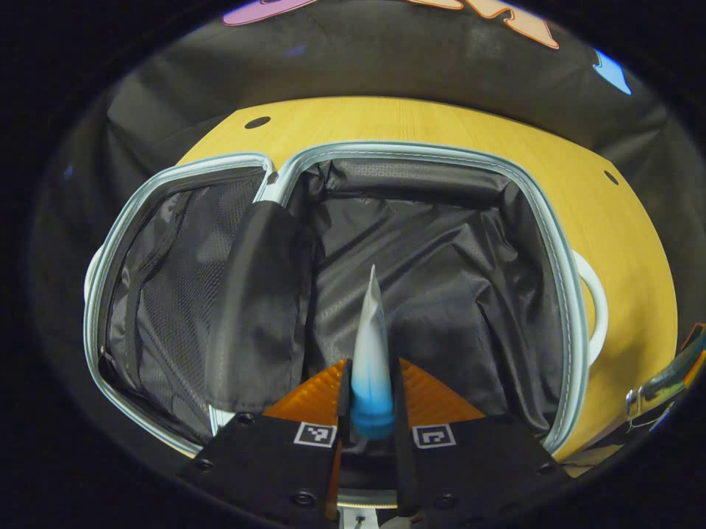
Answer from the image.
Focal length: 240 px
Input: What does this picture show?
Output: A gripper with orange fingers holds a white and blue tube-like item over a case with a black lining on a yellow wooden surface.
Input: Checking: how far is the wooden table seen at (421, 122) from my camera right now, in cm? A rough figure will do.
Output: 33
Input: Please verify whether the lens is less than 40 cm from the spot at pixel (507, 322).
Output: Yes
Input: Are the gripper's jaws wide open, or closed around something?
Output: The jaws are closed around something.
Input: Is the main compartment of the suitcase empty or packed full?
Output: The main compartment looks empty.
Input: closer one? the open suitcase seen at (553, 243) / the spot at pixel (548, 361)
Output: spot at pixel (548, 361)
